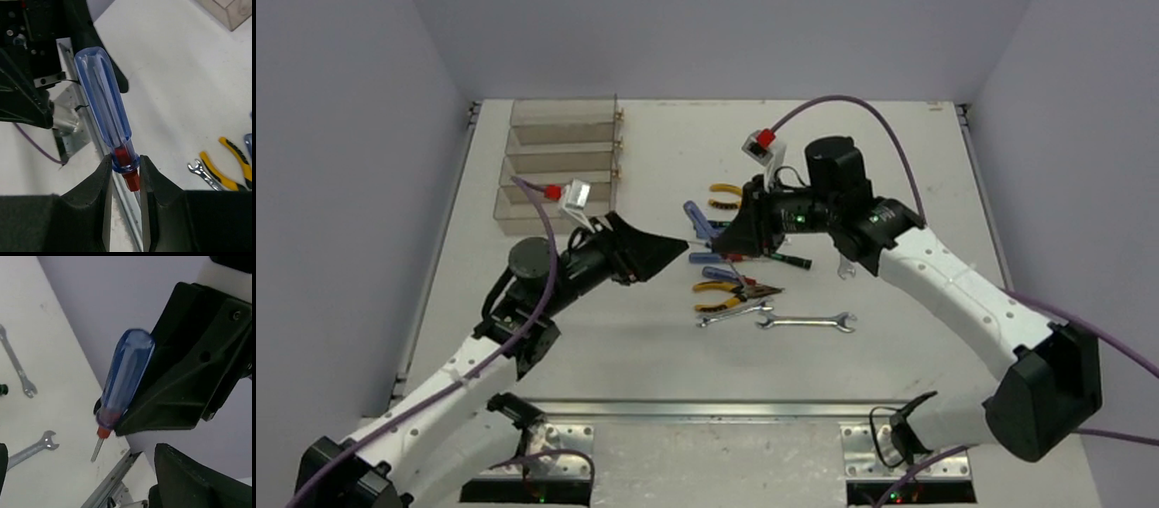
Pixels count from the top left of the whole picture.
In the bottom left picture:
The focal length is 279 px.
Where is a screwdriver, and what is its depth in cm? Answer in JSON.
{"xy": [123, 379], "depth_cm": 15.6}
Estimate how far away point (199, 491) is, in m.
0.089
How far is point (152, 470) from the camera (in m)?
0.857
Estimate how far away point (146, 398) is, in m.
0.193
